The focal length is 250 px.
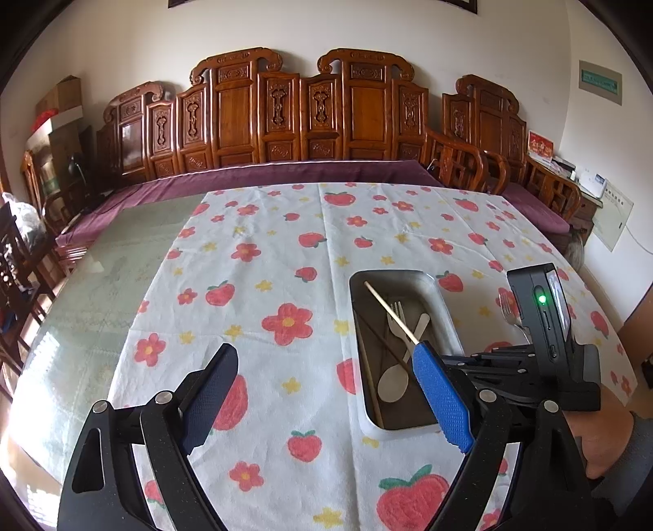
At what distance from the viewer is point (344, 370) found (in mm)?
286

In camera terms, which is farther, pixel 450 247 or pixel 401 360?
pixel 450 247

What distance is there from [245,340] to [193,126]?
1.332 m

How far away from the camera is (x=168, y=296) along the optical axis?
0.363m

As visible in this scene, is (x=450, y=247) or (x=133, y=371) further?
(x=450, y=247)

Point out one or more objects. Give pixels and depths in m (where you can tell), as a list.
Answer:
- tray [445, 311]: 0.288 m
- held chopstick [390, 312]

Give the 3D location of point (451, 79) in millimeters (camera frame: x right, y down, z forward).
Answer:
(739, -1167, 993)

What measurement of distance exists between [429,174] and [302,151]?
0.656m

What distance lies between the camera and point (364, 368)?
0.922 ft

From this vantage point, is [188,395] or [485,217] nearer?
[188,395]

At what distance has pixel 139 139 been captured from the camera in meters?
1.028

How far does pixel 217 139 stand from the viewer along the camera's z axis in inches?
43.80

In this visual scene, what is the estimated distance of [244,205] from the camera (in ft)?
1.934

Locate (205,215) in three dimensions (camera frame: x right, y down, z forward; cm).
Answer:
(-29.7, -15.3, 55.7)

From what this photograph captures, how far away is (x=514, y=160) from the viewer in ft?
3.912

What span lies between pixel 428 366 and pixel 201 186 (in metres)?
1.179

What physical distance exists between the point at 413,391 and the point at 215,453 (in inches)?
9.27

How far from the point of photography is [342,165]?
112.0 cm
